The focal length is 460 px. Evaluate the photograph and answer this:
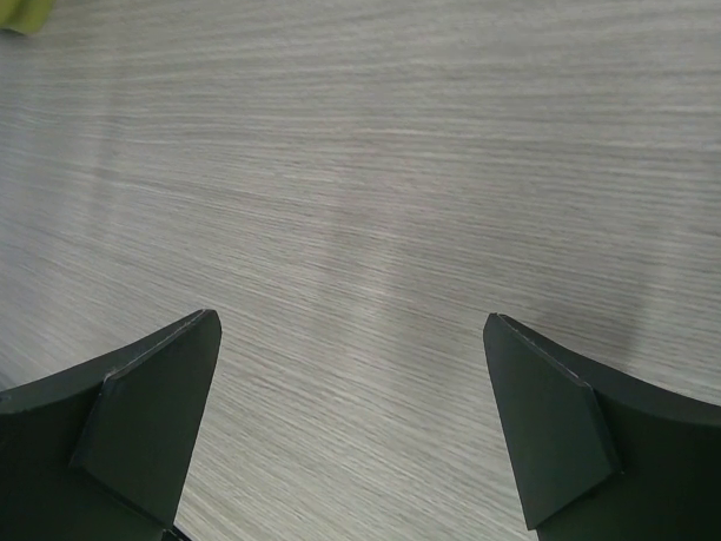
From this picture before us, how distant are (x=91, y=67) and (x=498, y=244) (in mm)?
408

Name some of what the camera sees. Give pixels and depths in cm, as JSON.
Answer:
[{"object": "tub", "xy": [14, 5], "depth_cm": 44.3}]

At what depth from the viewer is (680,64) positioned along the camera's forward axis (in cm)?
17.4

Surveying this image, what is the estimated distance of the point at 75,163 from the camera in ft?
1.375

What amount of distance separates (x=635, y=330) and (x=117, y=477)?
17.8 centimetres

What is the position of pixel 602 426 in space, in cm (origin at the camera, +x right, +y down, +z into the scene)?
(4.2, 2.7, 7.9)

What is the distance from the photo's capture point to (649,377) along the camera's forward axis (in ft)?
0.571

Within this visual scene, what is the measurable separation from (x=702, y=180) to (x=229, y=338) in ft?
0.851

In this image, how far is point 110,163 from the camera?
38.7cm

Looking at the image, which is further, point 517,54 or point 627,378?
point 517,54

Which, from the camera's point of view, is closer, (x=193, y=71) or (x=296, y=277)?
(x=296, y=277)

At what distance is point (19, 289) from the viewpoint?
0.470 meters

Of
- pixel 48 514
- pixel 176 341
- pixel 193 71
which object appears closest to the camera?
pixel 48 514

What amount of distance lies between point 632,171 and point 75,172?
441mm

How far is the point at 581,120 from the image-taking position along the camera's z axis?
0.627 feet

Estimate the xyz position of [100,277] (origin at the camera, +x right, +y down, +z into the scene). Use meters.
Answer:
(-0.220, 0.006, 0.386)

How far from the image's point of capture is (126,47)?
38.2cm

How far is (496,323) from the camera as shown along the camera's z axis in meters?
0.141
